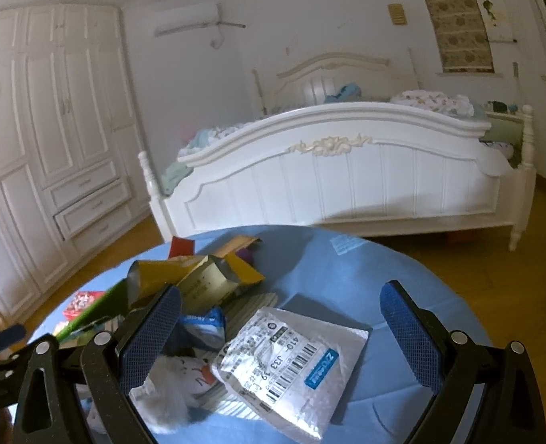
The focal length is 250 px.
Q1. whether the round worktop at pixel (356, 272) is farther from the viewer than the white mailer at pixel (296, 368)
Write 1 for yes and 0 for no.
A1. 1

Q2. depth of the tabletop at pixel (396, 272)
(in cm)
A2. 22.4

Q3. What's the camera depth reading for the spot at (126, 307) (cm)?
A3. 20.2

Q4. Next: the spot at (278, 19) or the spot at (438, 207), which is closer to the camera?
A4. spot at (438, 207)

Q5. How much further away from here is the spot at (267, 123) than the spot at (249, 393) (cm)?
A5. 75.9

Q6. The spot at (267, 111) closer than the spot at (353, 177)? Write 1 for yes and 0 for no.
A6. 0

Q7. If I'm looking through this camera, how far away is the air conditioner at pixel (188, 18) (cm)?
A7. 213.7

